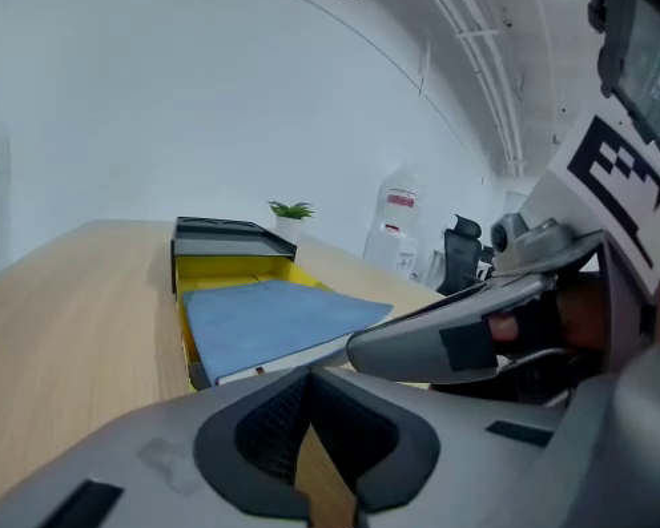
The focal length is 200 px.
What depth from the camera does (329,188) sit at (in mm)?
1127

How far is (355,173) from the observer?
1211 mm

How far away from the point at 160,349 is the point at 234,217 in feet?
2.670

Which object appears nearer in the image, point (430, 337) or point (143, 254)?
point (430, 337)

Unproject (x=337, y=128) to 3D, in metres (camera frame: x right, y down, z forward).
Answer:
(0.057, -0.765, 1.017)

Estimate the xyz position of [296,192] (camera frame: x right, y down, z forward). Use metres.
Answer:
(-0.172, -0.378, 1.006)

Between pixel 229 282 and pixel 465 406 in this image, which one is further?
pixel 229 282

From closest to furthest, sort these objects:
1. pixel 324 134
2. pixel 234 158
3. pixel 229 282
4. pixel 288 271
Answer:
pixel 229 282, pixel 288 271, pixel 234 158, pixel 324 134

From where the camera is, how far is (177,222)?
0.324 metres

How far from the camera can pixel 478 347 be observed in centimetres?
6.5

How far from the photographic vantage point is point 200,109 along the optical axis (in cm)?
59.2

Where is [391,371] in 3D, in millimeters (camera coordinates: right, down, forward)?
(32, 53, 92)

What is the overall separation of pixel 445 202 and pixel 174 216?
249.2 cm

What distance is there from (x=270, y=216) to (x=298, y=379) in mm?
969

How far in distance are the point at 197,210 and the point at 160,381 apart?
81.7 cm

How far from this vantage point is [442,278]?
2590 mm

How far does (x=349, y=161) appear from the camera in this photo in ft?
3.768

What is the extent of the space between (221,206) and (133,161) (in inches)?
16.22

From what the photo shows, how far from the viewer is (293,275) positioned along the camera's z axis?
0.338 metres

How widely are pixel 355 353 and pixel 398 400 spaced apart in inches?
1.76

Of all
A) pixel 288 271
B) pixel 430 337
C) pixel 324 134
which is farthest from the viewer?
pixel 324 134

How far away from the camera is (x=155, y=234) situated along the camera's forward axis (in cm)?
46.1

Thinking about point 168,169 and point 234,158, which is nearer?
point 168,169
